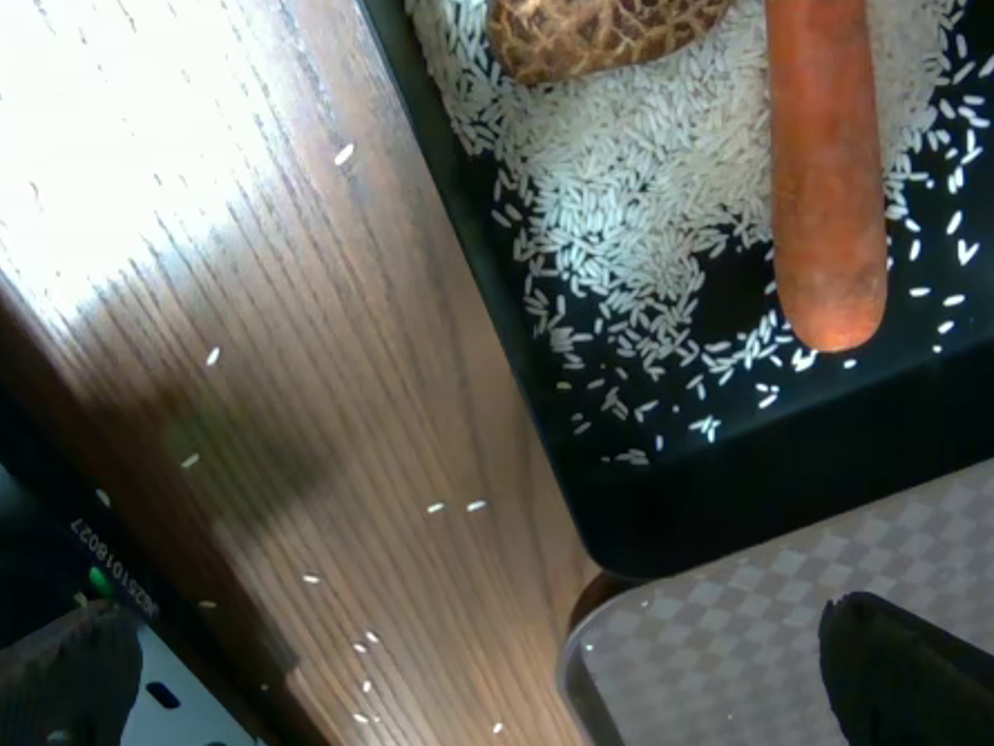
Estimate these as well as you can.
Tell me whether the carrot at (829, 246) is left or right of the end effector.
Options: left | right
right
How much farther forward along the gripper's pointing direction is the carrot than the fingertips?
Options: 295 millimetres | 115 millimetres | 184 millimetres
115 millimetres
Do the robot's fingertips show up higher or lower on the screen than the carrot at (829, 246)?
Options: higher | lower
lower
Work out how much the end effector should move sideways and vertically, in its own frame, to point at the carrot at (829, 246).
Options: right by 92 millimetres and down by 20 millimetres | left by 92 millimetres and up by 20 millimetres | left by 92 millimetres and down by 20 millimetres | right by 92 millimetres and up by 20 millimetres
right by 92 millimetres and up by 20 millimetres
